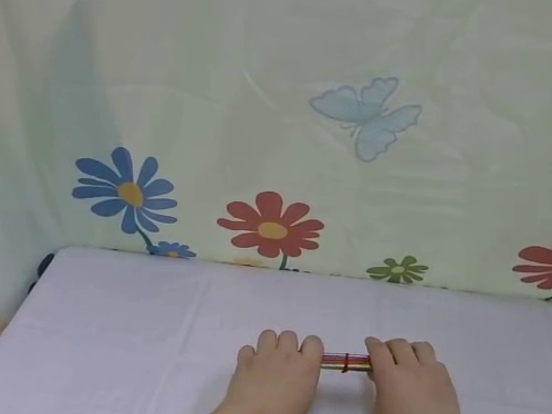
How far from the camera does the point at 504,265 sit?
0.745m

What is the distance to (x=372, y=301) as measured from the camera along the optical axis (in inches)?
31.58

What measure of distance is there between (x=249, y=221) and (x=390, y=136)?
0.821 feet

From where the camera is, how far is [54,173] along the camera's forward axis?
741mm

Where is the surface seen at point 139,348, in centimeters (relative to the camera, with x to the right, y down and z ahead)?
(-18.5, 21.3, 71.4)

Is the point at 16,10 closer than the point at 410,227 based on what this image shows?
Yes

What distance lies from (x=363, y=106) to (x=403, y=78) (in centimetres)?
5.5

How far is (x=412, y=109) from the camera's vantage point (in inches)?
23.01

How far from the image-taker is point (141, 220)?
794 mm

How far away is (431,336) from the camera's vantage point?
73.6cm

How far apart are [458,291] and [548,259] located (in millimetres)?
165

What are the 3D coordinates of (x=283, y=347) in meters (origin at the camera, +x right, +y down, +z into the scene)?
(0.008, 0.173, 0.572)

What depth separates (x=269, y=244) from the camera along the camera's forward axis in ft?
2.601

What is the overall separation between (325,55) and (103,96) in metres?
0.268

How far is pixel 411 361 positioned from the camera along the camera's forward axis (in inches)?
21.75

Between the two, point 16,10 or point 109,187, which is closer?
point 16,10

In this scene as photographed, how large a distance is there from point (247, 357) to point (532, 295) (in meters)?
0.492

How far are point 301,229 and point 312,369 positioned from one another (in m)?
0.256

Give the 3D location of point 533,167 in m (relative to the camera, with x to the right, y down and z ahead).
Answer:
(0.298, -0.051, 0.596)

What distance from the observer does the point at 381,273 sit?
2.692 ft
